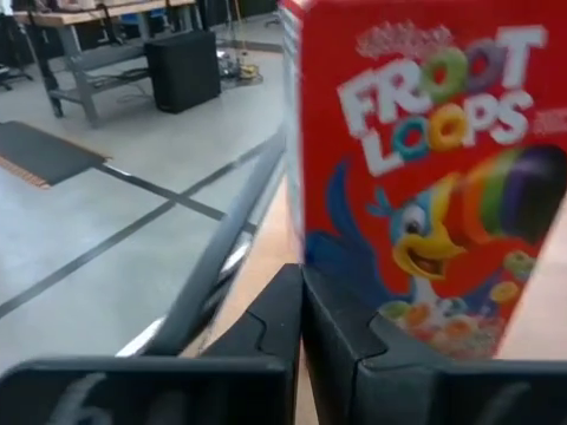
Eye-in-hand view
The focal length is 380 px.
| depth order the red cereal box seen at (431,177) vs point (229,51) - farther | point (229,51) |
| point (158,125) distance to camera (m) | 2.9 |
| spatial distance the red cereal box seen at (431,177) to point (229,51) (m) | 4.3 |
